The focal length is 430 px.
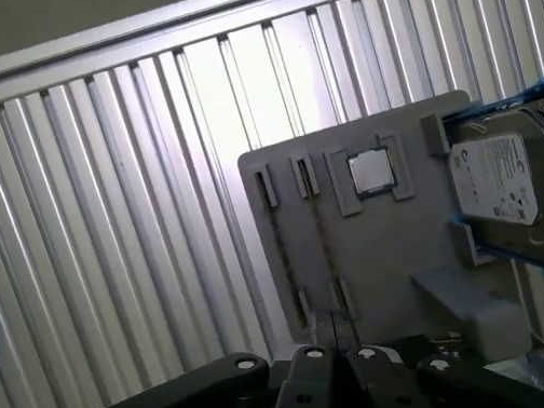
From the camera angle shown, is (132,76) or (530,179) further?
(132,76)

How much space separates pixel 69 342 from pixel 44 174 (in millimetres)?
151

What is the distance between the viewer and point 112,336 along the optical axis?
1.269 feet

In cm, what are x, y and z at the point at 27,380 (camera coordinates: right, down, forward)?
(-22.0, 15.9, 39.3)

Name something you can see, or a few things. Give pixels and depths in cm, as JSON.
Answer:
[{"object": "ram", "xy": [321, 239], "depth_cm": 36.4}]

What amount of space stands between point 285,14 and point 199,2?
2.84 inches

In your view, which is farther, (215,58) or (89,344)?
(89,344)

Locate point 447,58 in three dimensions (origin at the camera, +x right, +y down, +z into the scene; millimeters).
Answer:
(151, -125, 358)

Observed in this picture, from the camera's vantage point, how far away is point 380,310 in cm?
36.8

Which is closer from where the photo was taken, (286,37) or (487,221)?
(487,221)

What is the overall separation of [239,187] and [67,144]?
0.151 m

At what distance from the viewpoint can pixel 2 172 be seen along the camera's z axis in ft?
1.244

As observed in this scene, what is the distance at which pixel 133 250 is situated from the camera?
1.247ft

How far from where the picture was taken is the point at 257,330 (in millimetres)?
381

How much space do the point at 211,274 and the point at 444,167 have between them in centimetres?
22.2

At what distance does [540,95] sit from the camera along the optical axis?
21.9cm

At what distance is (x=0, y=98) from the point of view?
0.373 m

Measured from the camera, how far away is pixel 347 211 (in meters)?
0.354
